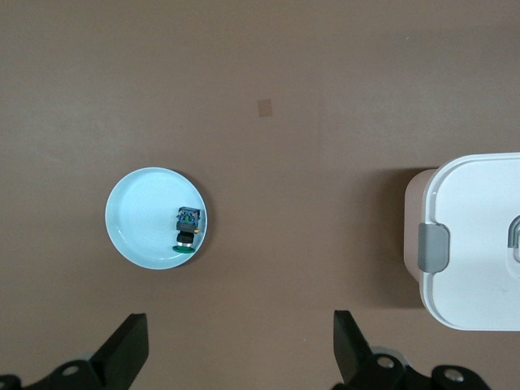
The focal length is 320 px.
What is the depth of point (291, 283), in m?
0.579
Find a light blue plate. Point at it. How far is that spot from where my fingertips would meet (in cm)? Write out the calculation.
Where the fingertips would meet: at (242, 317), depth ≈ 16.4 cm
Light blue plate: at (133, 235), depth ≈ 57.8 cm
Ahead = object depth − fingertip depth = 57.8 − 16.4 = 41.4 cm
Right of the fingertips ≈ -22.7 cm
Down from the fingertips ≈ 0.5 cm
Distance = √(ahead² + right² + down²) = √(41.4² + (-22.7)² + 0.5²) = 47.2 cm
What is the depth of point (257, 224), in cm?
56.9
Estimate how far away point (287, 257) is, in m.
0.574
